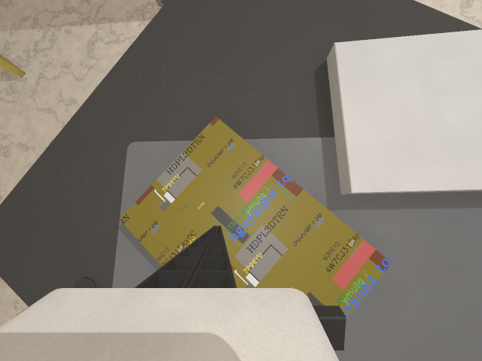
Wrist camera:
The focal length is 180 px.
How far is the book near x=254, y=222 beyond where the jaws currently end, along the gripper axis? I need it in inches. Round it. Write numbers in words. One inch
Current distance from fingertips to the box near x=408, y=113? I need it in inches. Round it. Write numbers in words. Nine inches
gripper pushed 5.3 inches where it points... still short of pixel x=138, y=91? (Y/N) N
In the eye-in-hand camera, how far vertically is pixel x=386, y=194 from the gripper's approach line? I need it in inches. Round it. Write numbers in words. Up: one inch
